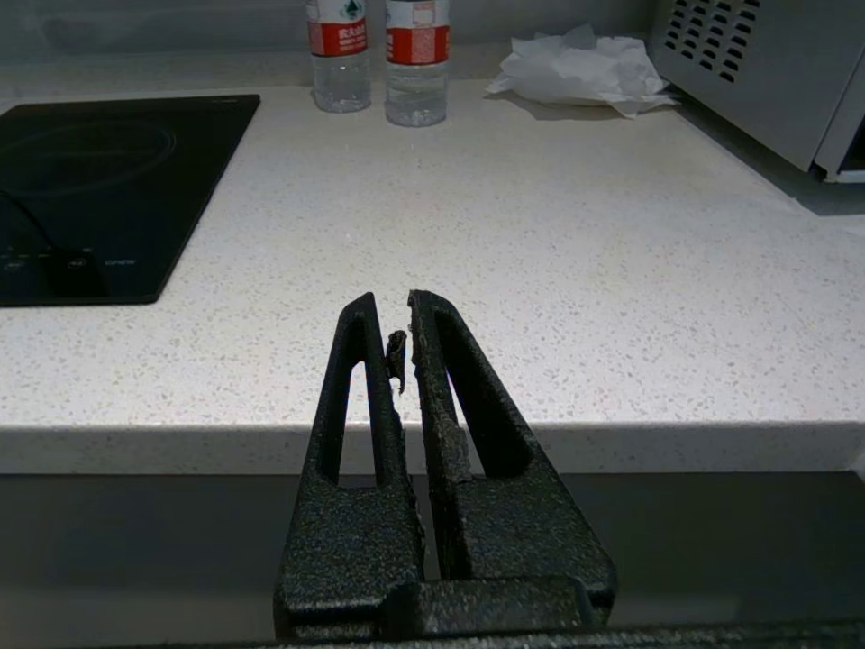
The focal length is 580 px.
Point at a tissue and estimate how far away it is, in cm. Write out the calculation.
Pixel: (575, 68)
Edge pixels: (511, 55), (662, 79)
Size in pixels = √((662 - 511)² + (79 - 55)²) = 153 px
Real size ≈ 15.8 cm
Depth = focal length · real size / size in pixels = 580 · 15.8 / 153 = 59.9 cm
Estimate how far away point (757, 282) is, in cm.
35.4
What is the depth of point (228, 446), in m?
0.288
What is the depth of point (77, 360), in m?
0.324
